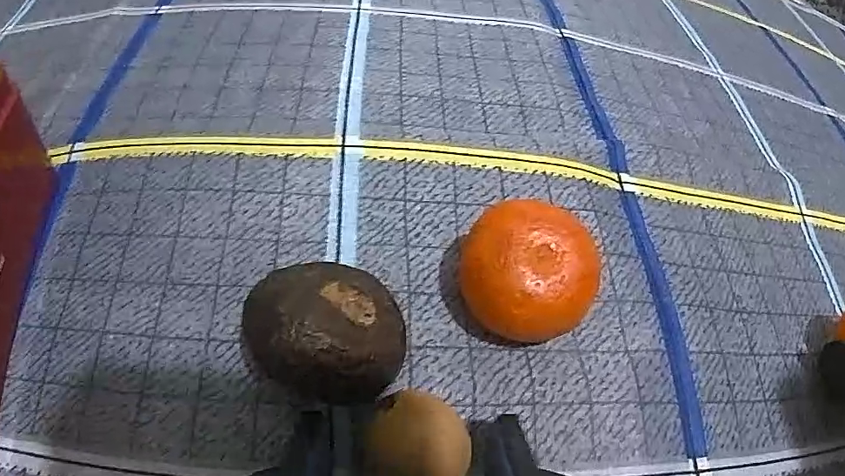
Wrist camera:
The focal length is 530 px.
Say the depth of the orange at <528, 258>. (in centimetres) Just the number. 12.9
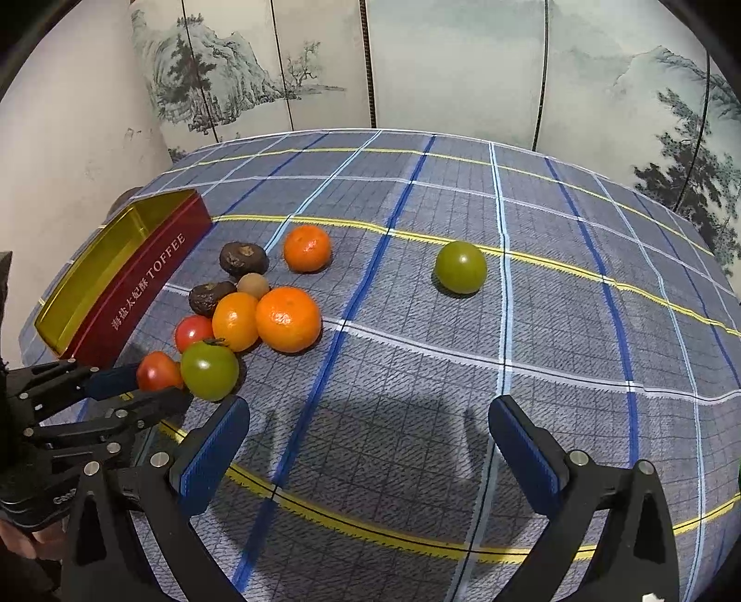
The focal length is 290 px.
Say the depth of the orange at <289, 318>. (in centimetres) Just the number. 15.6
